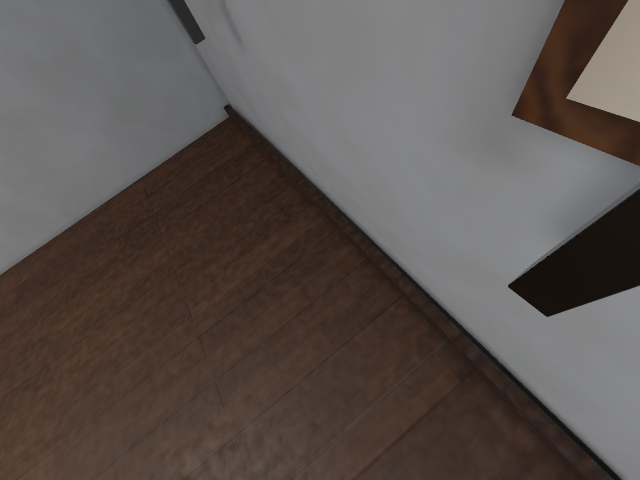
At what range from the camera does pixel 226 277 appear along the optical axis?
1.38 metres

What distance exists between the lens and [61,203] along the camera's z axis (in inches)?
73.78

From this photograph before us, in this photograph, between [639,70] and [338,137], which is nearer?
[639,70]

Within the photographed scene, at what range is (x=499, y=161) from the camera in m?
0.35

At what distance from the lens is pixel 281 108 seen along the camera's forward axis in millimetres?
1019

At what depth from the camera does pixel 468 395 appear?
2.860 ft

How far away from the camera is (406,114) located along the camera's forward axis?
442 millimetres

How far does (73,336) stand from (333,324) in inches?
63.03

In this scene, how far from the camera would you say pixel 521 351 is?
0.66 m

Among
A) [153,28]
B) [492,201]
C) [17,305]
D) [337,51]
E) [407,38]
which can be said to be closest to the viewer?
[407,38]

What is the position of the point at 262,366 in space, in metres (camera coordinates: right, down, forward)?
(-0.261, 0.573, 1.101)

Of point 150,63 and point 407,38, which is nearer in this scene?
point 407,38

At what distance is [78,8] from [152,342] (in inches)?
74.07

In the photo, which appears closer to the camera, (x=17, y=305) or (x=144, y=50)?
(x=144, y=50)

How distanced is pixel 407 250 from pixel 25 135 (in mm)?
2383

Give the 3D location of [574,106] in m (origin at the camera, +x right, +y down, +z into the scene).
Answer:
(0.234, -0.122, 0.223)

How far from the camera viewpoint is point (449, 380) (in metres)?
0.91

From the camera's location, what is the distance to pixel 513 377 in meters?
0.82

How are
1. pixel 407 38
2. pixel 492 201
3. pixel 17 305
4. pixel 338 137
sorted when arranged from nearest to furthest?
pixel 407 38, pixel 492 201, pixel 338 137, pixel 17 305

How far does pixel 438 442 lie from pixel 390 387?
21.2cm

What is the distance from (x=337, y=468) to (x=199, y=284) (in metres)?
1.08

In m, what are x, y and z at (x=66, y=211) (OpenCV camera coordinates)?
(-2.010, -0.226, 1.926)

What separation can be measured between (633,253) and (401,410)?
99.8 centimetres
